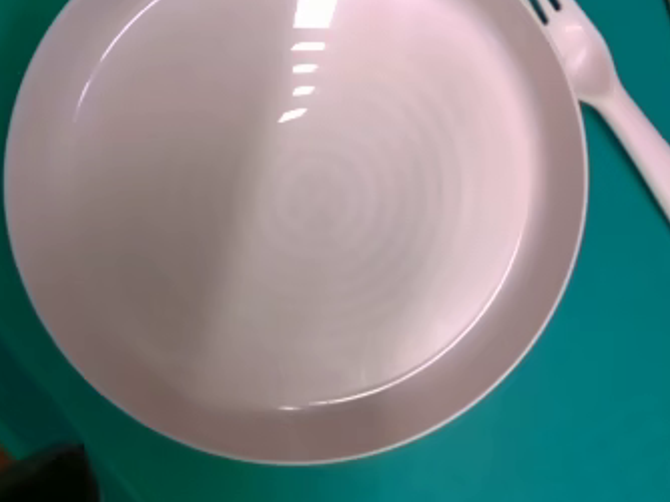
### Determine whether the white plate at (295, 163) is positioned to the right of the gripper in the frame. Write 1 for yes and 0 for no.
0

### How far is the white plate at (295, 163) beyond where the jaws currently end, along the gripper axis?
0.142 meters.

